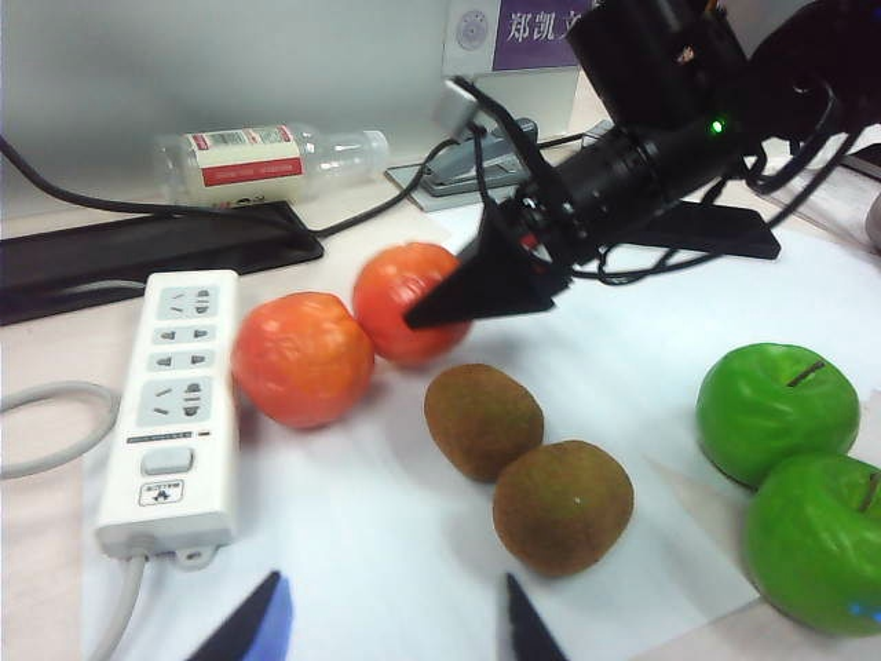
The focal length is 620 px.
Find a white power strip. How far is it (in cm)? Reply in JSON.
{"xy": [170, 488], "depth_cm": 28.2}
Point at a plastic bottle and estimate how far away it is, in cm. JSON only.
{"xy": [282, 161], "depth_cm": 52.8}
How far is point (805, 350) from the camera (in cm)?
35.1
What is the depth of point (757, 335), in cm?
47.9
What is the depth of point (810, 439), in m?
0.318
